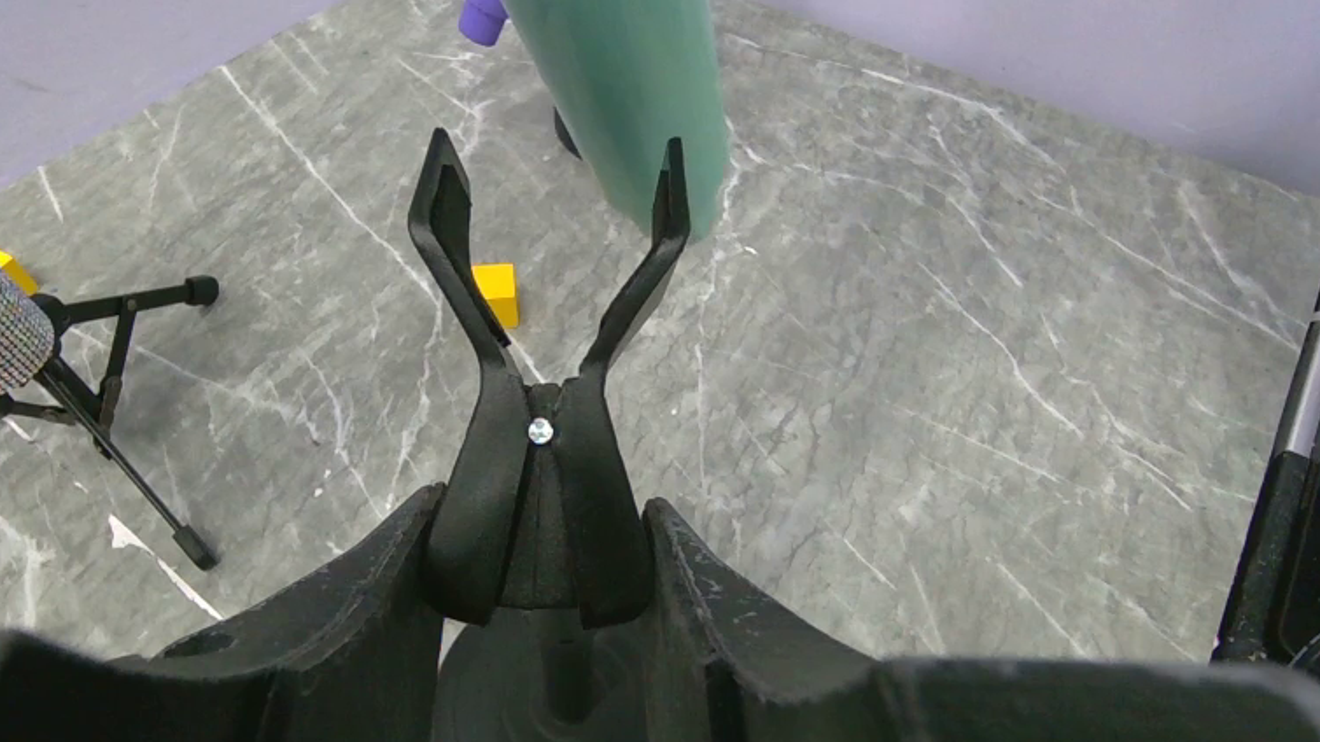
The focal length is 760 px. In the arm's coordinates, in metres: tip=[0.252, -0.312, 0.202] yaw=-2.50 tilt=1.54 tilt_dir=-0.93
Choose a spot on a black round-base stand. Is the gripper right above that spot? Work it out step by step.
Black round-base stand: pixel (538, 706)
Spot straight below the gripper: (550, 509)
Error right in the image ≈ -0.012 m
Error up in the image ≈ 0.013 m, after correcting for the viewing angle (in raw pixels, the point is below the landing spot)
Image right, in the arm's axes = (cos(yaw), sin(yaw)) = (cos(-2.50), sin(-2.50)) = (-0.801, -0.598)
Image up, in the arm's axes = (-sin(yaw), cos(yaw)) = (0.598, -0.801)
Move = error right · image right + error up · image up = -0.012 · (-0.801, -0.598) + 0.013 · (0.598, -0.801) = (0.017, -0.003) m
Goal = tip + move = (0.252, -0.312) + (0.017, -0.003) = (0.269, -0.315) m
Length of the move = √(0.017² + (-0.003)²) = 0.017 m
Lined up (within 0.02 m)? 0.017 < 0.02, so yes
